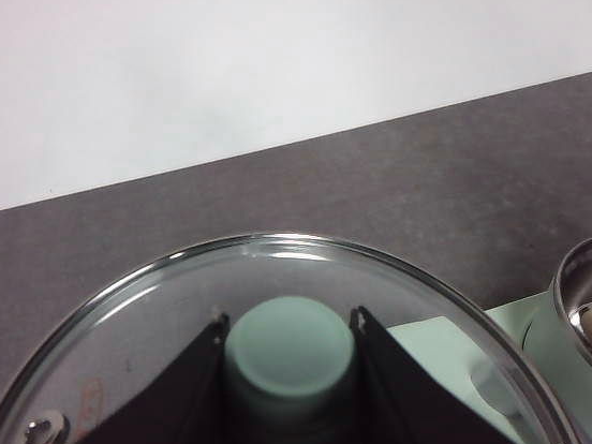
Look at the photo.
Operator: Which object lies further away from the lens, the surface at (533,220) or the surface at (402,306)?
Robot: the surface at (533,220)
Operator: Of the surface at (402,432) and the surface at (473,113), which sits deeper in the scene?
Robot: the surface at (473,113)
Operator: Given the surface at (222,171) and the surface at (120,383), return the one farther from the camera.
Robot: the surface at (222,171)
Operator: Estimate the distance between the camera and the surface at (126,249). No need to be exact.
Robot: 58 cm
